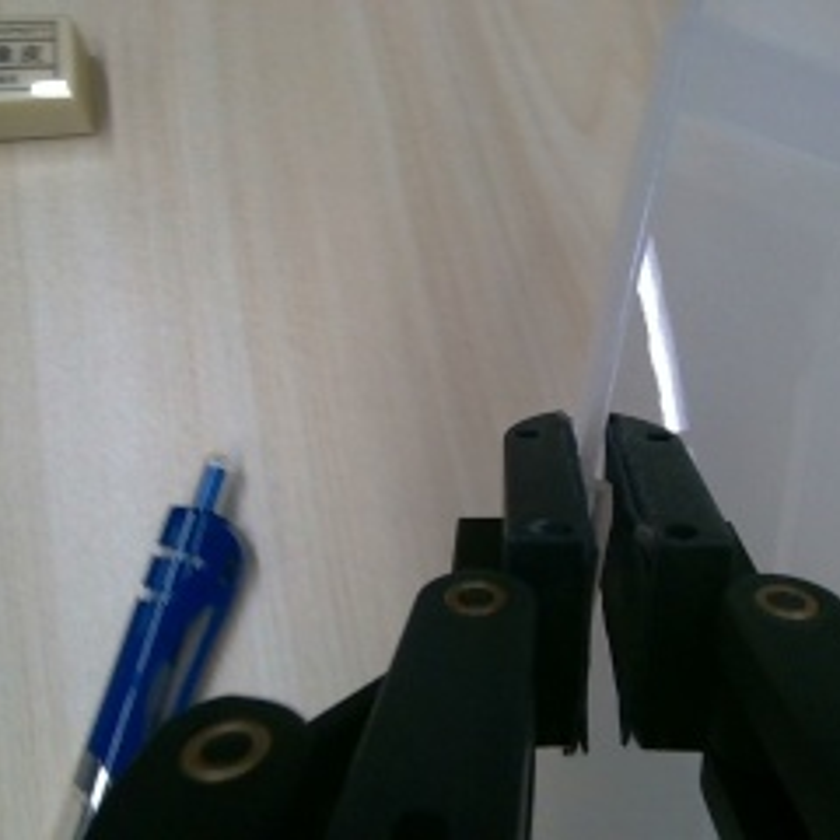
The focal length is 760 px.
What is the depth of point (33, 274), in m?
0.157
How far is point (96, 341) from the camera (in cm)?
15.5
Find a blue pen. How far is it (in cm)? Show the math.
Pixel: (194, 572)
Endpoints: (122, 641), (201, 670)
Apparent size = √((201 − 122)² + (670 − 641)²) = 84 px
Physical size ≈ 1.4 cm
Depth = focal length × physical size / apparent size = 760 × 1.4 / 84 = 12.7 cm
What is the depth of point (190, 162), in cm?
17.0
